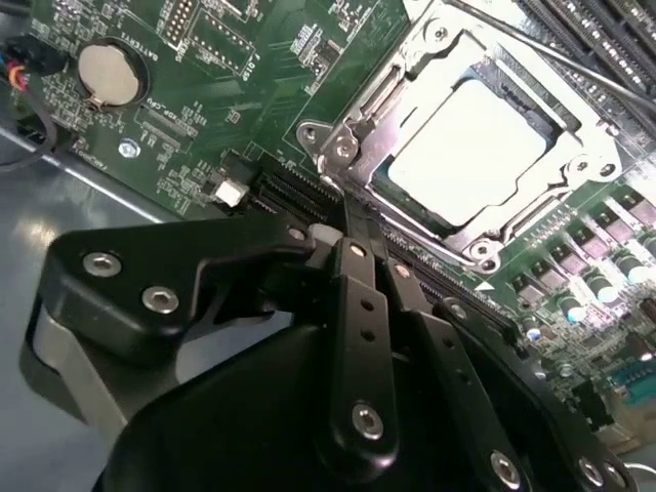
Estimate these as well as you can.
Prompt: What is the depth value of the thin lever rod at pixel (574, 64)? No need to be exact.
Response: 13 cm.

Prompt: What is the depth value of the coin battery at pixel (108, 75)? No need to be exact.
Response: 13 cm.

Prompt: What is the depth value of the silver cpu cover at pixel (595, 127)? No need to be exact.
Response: 14 cm.

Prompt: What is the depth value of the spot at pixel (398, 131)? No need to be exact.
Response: 14 cm.

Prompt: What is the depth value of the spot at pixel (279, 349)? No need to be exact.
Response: 8 cm.

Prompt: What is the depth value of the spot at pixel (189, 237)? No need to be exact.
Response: 9 cm.

